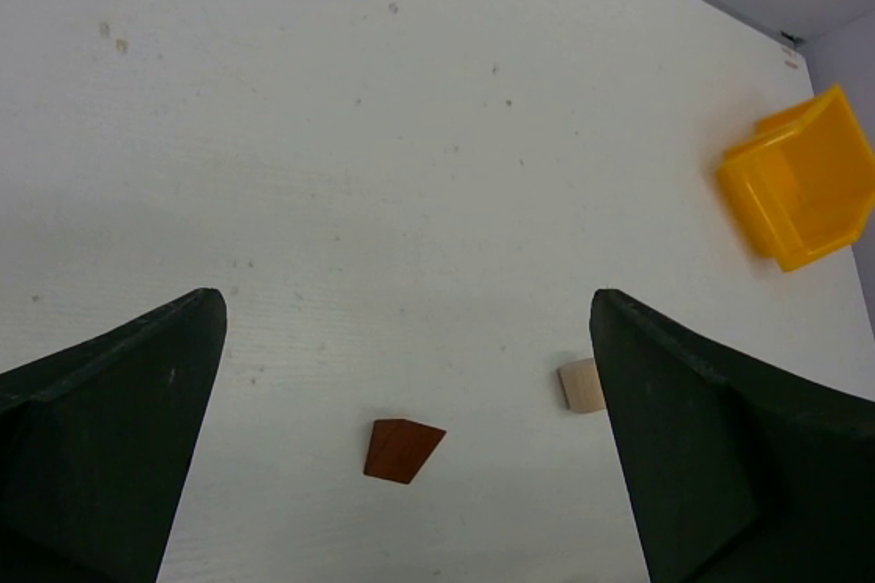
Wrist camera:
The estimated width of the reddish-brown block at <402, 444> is 0.033 m.
